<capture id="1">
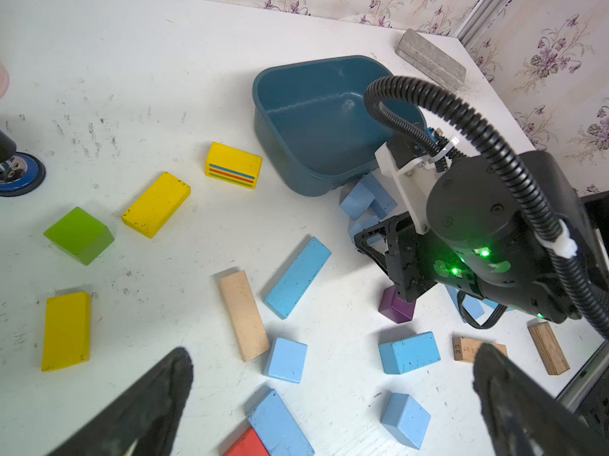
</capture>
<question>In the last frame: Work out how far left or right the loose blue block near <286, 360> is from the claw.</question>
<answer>Close to 4.3 cm to the left.</answer>
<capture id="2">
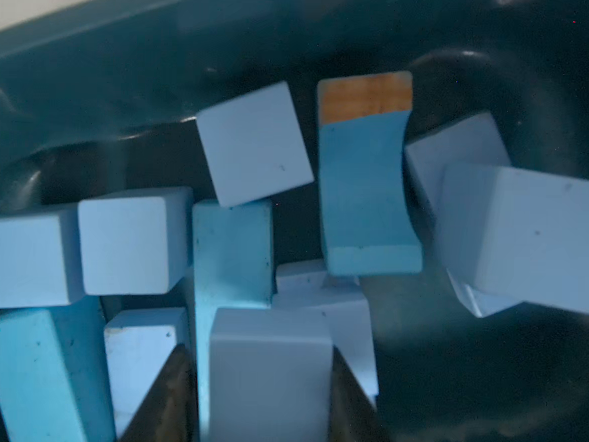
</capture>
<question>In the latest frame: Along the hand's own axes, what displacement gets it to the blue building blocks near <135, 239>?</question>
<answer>Roughly 4.1 cm to the left, 2.1 cm up and 2.6 cm forward.</answer>
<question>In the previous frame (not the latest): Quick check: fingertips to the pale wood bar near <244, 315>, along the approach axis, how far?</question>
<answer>13.2 cm along the approach axis.</answer>
